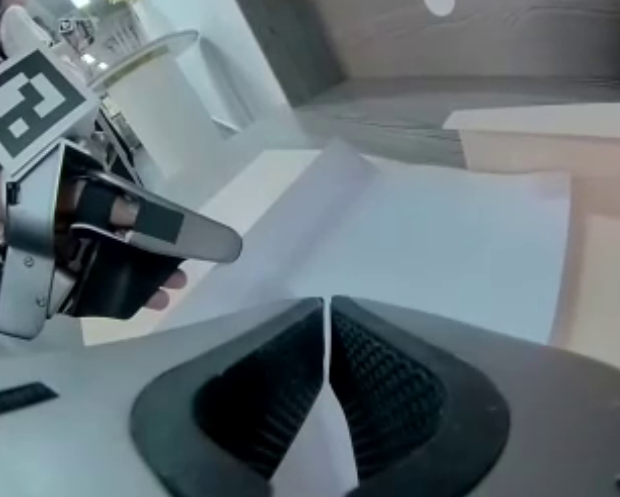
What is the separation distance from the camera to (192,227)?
189mm

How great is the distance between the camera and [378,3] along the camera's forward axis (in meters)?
0.342

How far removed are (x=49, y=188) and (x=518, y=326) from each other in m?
0.257

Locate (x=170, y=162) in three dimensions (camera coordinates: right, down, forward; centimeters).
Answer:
(-54.2, -30.5, 109.1)

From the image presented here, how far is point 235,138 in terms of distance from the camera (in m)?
0.582

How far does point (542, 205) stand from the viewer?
16.7 cm

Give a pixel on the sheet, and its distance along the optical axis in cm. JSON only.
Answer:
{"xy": [431, 233], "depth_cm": 20.5}

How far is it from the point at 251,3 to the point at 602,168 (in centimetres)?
57.5

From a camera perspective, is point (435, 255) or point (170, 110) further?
point (170, 110)

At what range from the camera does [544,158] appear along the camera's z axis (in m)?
0.161

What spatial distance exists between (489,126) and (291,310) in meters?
0.157

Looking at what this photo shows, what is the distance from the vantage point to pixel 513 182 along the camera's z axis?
18.8 centimetres

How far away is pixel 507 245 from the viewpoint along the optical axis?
16.8 cm

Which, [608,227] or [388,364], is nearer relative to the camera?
[388,364]

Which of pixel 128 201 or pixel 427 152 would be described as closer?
pixel 128 201

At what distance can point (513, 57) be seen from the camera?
0.256 metres

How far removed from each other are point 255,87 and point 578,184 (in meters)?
1.190

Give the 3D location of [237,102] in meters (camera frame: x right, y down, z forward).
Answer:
(-0.409, -0.770, 1.494)
